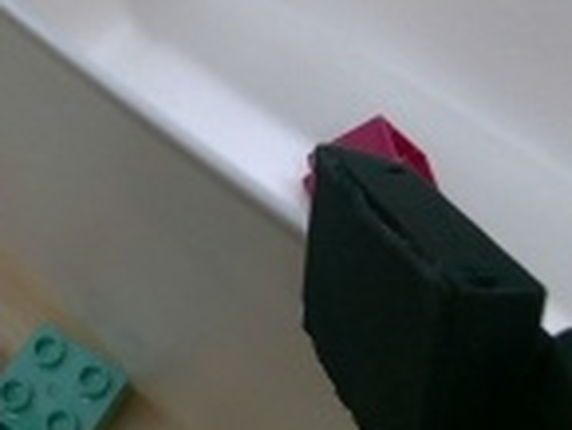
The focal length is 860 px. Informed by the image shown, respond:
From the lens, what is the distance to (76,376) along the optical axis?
0.241 meters

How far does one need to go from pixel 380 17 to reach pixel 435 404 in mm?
277

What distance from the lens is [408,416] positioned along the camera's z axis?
8.1 centimetres

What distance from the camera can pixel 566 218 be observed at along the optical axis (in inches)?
12.46

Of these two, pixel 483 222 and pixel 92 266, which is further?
pixel 483 222

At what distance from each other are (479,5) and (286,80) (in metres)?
0.072

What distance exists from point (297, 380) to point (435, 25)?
0.195m

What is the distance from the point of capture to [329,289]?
9.5cm

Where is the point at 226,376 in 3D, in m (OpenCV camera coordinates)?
(-0.014, 0.036, 0.196)

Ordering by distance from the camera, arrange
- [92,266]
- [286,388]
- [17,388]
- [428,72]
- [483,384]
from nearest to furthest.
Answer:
[483,384] → [286,388] → [92,266] → [17,388] → [428,72]

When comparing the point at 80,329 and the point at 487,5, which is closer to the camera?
the point at 80,329

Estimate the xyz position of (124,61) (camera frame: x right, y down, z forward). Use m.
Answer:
(-0.063, -0.060, 0.330)

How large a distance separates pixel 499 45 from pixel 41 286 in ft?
0.584

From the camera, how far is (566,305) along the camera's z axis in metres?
0.300

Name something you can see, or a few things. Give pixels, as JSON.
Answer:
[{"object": "magenta brick", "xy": [376, 151]}]

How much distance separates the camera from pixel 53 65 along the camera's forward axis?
0.145m

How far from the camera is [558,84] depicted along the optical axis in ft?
1.031

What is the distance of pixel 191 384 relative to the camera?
0.217 metres
